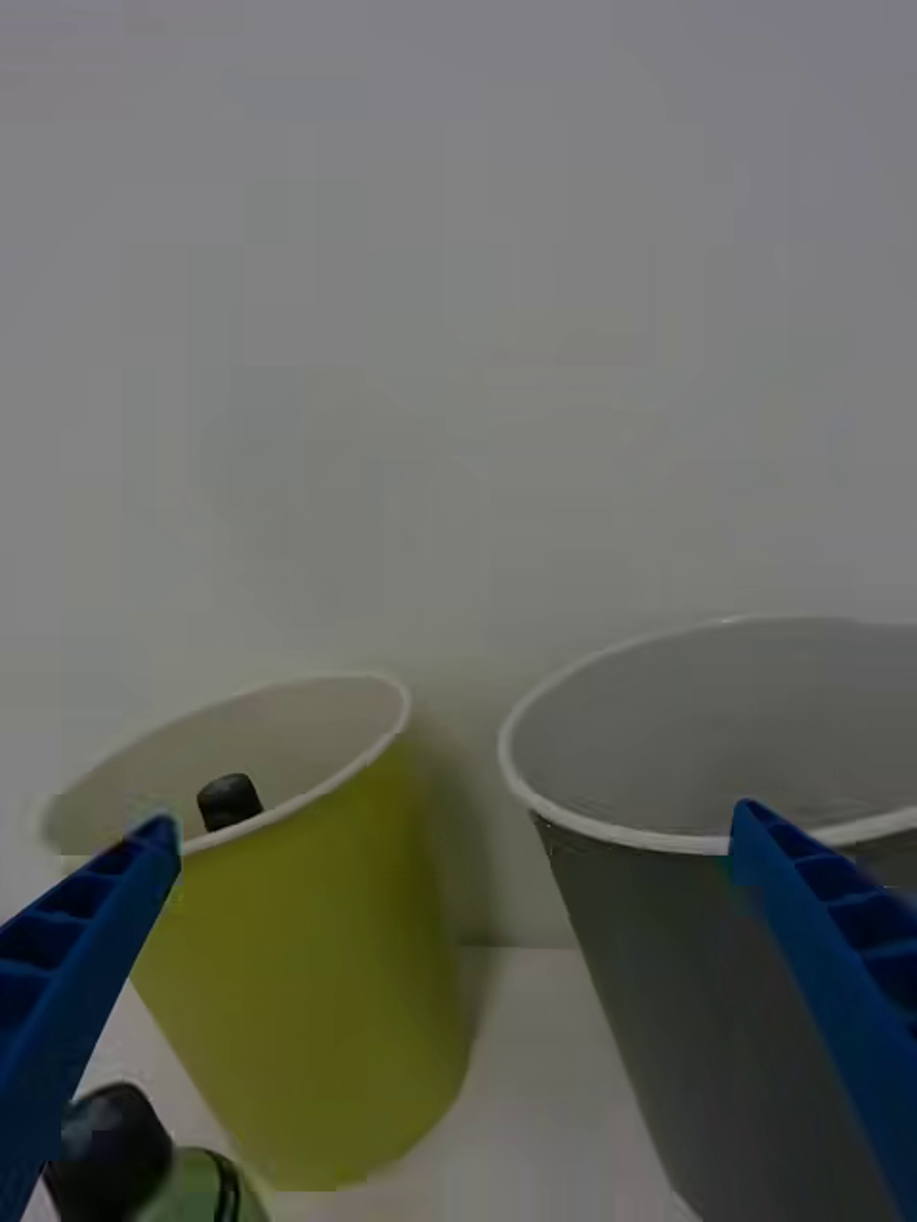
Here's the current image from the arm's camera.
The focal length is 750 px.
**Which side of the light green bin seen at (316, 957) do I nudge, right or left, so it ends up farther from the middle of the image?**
right

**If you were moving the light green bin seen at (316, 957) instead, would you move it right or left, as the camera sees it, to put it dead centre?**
right

